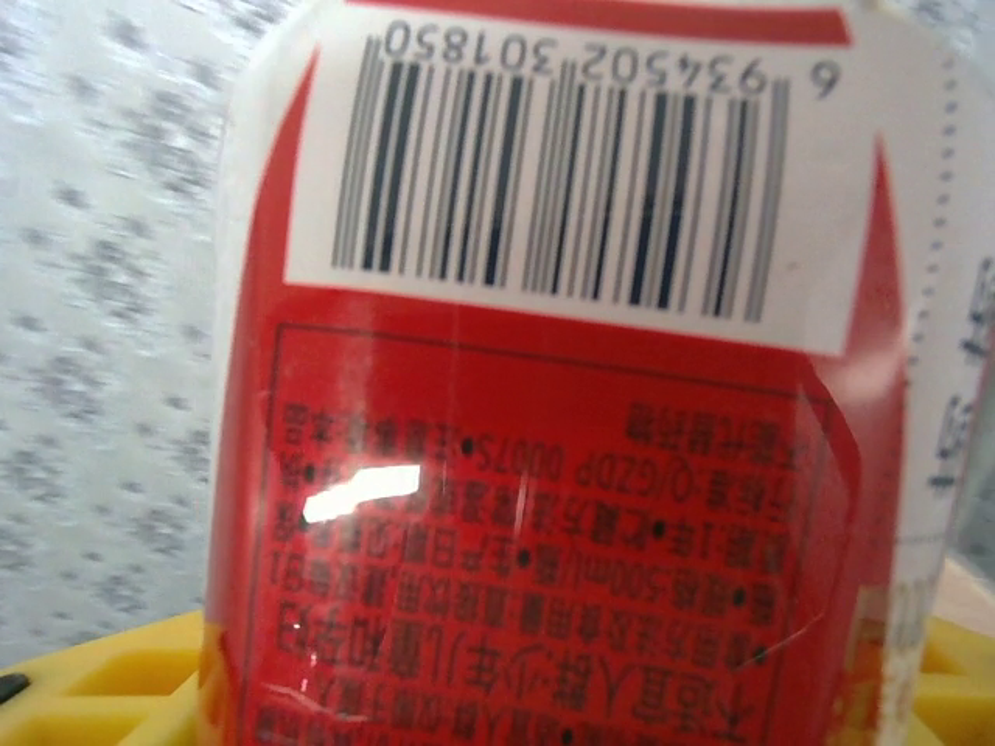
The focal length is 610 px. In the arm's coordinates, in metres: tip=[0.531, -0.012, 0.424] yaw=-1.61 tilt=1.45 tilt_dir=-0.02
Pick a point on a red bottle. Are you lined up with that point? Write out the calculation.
Red bottle: pixel (560, 468)
Where the gripper would land if lowered straight down: (506, 603)
Gap right in the image ≈ 0.010 m
Gap up in the image ≈ -0.021 m, after correcting for the viewing angle (in raw pixels, the point is above the landing spot)
Image right, in the arm's axes = (cos(yaw), sin(yaw)) = (cos(-1.61), sin(-1.61)) = (-0.039, -0.999)
Image up, in the arm's axes = (-sin(yaw), cos(yaw)) = (0.999, -0.039)
Move = gap right × image right + gap up × image up = 0.010 × (-0.039, -0.999) + (-0.021) × (0.999, -0.039) = (-0.021, -0.009) m
Goal = tip + move = (0.531, -0.012) + (-0.021, -0.009) = (0.510, -0.021) m
Length of the move = √((-0.021)² + (-0.009)²) = 0.023 m
Lined up (within 0.02 m)? 0.023 ≥ 0.02, so no
